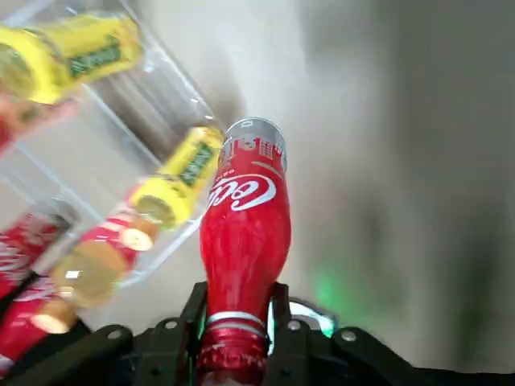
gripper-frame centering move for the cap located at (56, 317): 7 inches left / 3 inches down.
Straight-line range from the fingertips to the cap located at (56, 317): 9 inches.
